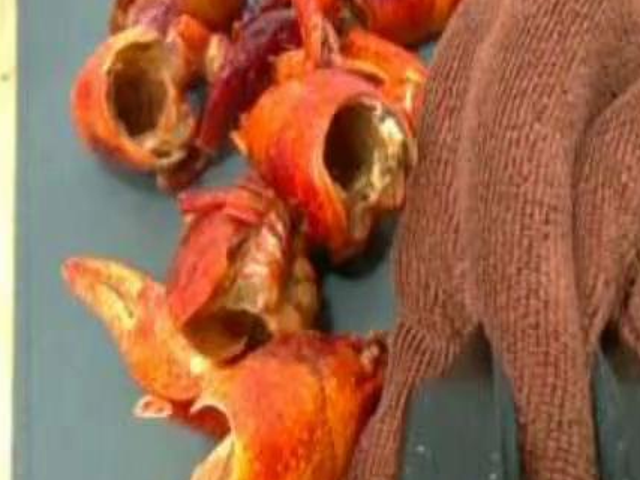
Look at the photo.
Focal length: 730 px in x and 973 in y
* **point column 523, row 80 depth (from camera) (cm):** 13.2
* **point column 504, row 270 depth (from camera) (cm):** 11.7
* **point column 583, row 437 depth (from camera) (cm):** 10.1
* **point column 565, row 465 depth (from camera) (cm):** 10.0
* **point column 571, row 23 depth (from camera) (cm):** 13.8
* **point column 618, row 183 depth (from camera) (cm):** 12.6
